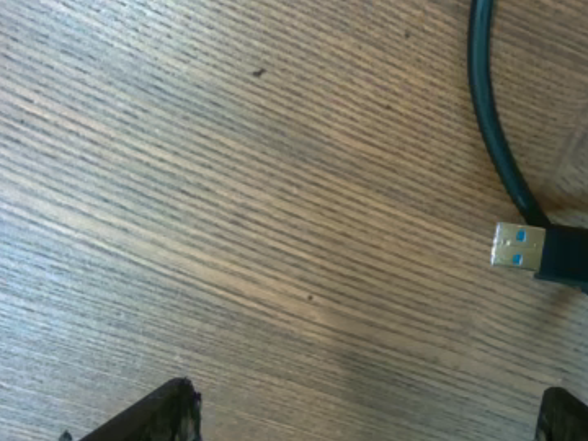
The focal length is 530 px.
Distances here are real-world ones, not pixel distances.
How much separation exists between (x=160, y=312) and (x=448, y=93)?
10.7 cm

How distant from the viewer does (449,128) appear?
143mm

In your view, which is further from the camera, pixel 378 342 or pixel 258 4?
pixel 378 342

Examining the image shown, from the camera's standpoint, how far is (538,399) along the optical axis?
0.17 meters

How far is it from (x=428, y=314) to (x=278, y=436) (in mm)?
66

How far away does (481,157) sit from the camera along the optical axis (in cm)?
14.4

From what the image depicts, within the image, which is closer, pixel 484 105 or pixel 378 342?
pixel 484 105

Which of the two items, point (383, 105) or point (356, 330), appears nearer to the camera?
point (383, 105)

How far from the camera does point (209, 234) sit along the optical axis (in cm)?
15.9

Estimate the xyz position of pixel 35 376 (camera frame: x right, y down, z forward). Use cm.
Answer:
(-8.1, 4.9, 18.0)

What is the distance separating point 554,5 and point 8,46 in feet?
0.47

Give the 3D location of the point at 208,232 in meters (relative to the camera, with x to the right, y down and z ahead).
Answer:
(-0.024, 0.004, 0.159)

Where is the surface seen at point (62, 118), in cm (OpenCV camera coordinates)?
(-6.1, -2.8, 15.3)

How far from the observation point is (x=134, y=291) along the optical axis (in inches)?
6.60

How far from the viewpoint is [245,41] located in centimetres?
14.2

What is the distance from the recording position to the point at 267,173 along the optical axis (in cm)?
15.2

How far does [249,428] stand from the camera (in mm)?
179

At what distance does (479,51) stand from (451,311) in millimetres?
77

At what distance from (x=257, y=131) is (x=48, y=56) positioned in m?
0.06

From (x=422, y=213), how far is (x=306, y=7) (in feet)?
0.21

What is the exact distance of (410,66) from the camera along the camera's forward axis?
5.47 inches
